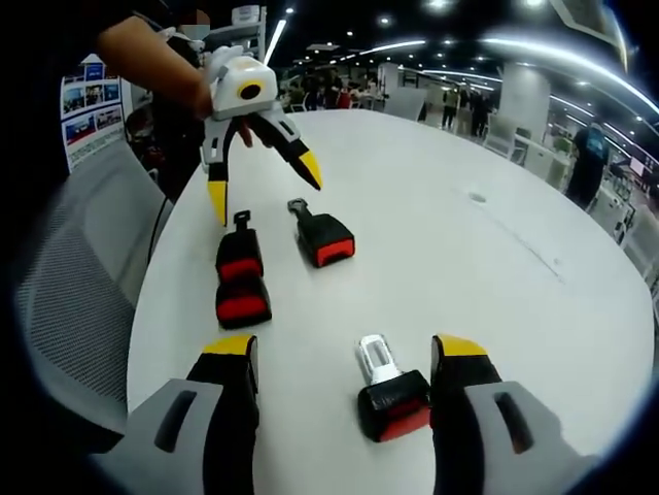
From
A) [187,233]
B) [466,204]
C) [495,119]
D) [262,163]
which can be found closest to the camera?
[187,233]

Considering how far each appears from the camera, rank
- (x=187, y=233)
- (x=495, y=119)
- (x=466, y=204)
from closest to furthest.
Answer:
(x=187, y=233) → (x=466, y=204) → (x=495, y=119)

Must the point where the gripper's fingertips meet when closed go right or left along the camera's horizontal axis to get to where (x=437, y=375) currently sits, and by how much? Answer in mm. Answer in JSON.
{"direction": "right", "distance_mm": 40}

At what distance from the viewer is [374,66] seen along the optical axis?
4.523 m

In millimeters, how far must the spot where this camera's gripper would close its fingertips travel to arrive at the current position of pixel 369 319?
78

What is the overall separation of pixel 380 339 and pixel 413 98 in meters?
1.782

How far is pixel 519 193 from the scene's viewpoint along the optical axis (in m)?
0.444

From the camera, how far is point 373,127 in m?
0.941

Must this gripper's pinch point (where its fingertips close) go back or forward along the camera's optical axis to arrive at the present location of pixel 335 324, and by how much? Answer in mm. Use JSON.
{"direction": "forward", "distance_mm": 69}

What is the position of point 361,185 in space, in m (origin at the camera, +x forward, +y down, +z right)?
(0.420, -0.119, 0.053)

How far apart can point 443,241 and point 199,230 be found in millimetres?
384

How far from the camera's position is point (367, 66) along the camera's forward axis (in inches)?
179.30

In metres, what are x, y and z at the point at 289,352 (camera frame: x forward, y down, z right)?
(0.172, 0.094, -0.040)

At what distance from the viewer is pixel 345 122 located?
3.465 feet

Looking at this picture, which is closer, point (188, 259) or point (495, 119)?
point (188, 259)

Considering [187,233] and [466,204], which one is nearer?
[187,233]

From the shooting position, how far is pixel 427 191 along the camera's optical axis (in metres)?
0.404

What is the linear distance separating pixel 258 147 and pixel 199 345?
0.701 m

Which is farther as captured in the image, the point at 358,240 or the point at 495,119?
the point at 495,119

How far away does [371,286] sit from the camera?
9.01 inches

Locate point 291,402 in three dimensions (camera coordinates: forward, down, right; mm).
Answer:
(136, 124, -34)

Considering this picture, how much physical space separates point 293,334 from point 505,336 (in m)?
0.220

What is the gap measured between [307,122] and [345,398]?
125.5 centimetres

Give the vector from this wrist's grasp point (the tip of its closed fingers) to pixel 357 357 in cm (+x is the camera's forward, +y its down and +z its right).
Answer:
(4.3, 3.4, 1.5)

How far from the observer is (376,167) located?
50.1cm

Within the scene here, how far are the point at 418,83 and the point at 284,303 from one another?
6772 millimetres

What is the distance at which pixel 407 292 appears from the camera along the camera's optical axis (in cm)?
22.0
